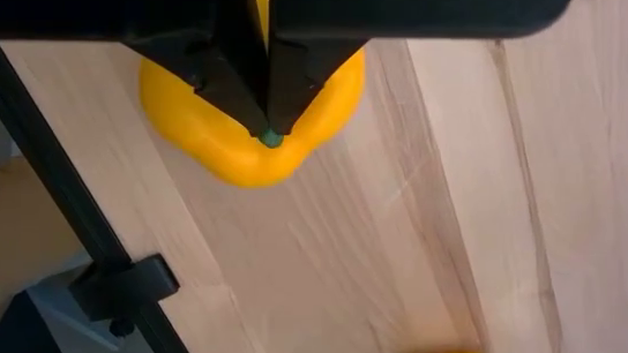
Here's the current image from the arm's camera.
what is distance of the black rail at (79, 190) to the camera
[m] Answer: about 0.201 m
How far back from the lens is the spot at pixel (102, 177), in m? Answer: about 0.201 m
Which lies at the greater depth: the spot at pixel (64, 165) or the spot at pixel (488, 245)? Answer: the spot at pixel (488, 245)
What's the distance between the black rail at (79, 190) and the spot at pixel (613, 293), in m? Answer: about 0.337 m
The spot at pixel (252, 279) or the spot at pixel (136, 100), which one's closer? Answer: the spot at pixel (136, 100)
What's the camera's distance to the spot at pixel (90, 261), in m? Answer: about 0.222 m
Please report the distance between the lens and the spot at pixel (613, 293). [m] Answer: about 0.248 m
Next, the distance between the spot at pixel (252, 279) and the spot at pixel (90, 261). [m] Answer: about 0.098 m
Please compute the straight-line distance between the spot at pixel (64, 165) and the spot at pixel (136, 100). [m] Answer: about 0.054 m
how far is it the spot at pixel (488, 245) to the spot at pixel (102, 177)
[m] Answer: about 0.229 m
